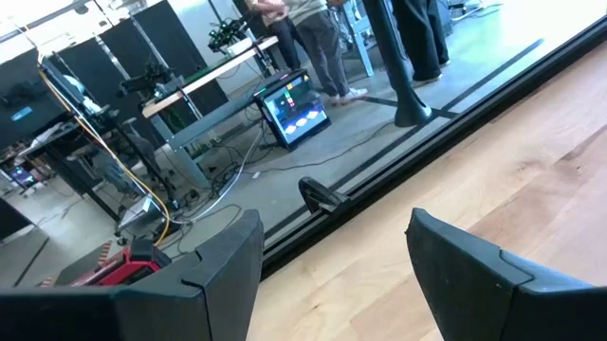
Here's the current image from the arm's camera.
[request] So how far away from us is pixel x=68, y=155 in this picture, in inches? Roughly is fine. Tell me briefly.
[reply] The range from the camera to pixel x=68, y=155 is 97 in.
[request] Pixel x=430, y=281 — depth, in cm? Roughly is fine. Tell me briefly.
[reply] The distance from the camera to pixel x=430, y=281 is 9 cm.
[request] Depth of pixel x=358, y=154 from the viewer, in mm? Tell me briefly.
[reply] The distance from the camera to pixel x=358, y=154 is 2083 mm.
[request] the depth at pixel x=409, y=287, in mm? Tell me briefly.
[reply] From where the picture was taken, pixel x=409, y=287 is about 225 mm away.
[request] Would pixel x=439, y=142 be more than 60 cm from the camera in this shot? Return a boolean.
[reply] false
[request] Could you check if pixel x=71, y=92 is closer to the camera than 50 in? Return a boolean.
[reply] false
